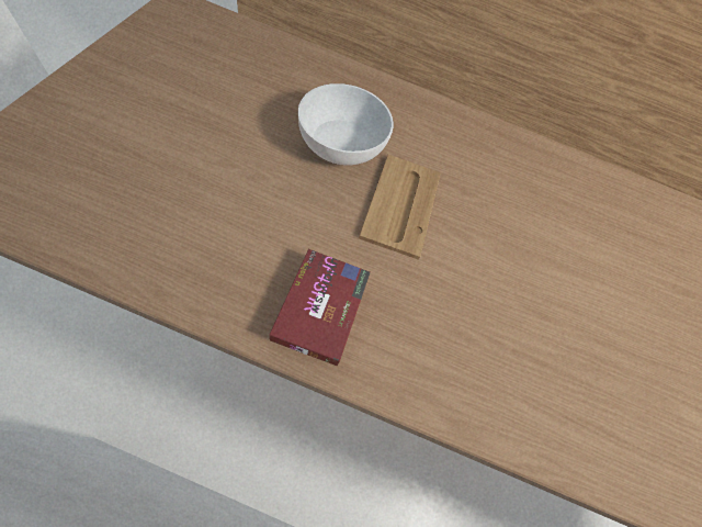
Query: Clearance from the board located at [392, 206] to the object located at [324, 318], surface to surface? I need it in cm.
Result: 5
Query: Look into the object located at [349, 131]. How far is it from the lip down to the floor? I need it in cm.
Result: 5
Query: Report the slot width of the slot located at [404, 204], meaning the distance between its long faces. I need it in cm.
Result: 2
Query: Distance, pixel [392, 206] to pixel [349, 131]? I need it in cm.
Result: 15
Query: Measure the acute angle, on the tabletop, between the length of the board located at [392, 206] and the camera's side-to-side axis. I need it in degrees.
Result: 73
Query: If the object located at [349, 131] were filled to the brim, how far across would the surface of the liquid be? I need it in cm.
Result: 13
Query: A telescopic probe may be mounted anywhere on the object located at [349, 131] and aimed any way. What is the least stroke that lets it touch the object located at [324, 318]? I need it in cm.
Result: 14
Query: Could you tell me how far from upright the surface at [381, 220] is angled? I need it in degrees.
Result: 90
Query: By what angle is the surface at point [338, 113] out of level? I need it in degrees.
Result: 45
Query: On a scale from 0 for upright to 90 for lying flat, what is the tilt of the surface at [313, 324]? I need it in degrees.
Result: 90
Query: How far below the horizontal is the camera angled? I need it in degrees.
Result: 61
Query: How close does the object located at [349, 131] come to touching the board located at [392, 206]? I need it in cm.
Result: 2
